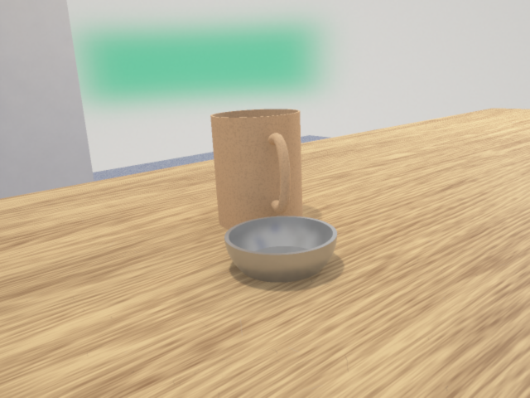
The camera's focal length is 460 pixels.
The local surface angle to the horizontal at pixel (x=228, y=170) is 90°.
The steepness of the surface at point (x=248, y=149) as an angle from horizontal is 90°.
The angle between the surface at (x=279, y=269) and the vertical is 21°.
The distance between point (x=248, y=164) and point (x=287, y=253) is 5 inches.
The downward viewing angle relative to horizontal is 16°.
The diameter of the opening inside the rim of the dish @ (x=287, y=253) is 3 inches.
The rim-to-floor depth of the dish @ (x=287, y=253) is 1 inch.
